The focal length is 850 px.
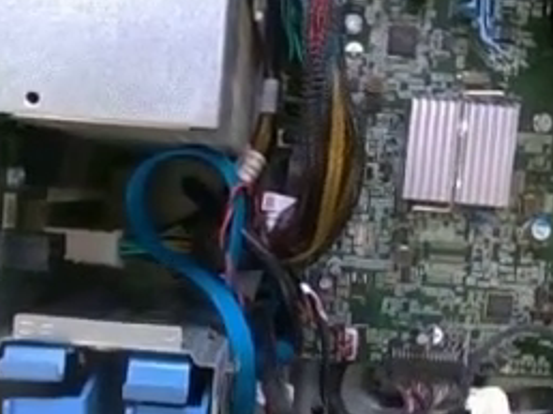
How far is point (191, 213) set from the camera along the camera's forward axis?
12.04 inches

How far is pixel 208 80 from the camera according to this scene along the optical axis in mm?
209

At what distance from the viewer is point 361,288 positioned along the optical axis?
0.35 metres

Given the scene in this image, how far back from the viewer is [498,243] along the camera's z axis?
35.2 centimetres

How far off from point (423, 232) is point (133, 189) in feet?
0.43

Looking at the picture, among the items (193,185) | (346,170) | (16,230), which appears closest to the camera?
(16,230)

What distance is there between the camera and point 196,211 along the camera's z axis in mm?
305

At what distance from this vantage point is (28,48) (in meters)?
0.21

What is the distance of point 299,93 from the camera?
1.128 ft

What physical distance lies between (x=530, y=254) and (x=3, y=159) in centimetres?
21.7

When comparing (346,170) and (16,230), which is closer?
(16,230)

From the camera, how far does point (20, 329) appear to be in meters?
0.22

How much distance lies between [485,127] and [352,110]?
89 mm

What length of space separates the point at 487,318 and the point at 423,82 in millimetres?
101

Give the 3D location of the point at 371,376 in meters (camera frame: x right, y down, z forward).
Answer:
(0.041, 0.072, 0.355)

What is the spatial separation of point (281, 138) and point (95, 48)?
0.475 ft

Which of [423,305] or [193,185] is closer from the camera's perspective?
[193,185]

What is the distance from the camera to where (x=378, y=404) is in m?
0.35

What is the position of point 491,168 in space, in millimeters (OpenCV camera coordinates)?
(86, -15, 341)

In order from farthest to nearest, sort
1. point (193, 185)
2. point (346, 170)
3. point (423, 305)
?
point (423, 305)
point (193, 185)
point (346, 170)

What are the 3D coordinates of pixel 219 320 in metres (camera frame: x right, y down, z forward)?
(-0.017, 0.035, 0.261)

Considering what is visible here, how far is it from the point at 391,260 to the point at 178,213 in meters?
0.10
